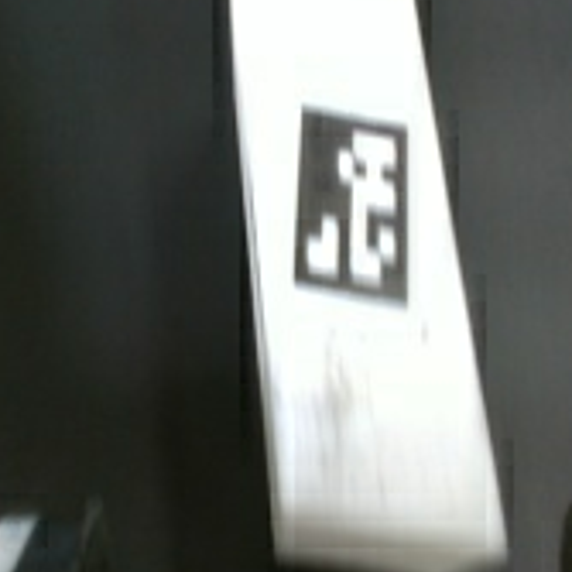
How far off is the surface at (306, 39) from the surface at (375, 152)? Report lengths in inches. Digits only. -> 0.7
What's the camera depth reading for the surface at (148, 275)? Report lengths in inches. Digits only. -> 5.0
From the camera's point of view, is the surface at (155, 464) or the surface at (409, 303) farther away? -> surface at (155, 464)
Need depth of the surface at (59, 402) from the camera. Report lengths in inches. Digits only. -> 4.7
From the viewpoint of this shot, is the surface at (289, 453) under 7 inches away? True or false? -> true
If I'm looking through this camera, how far away is the surface at (375, 152)? Report lengths in inches. Digits only. -> 3.8
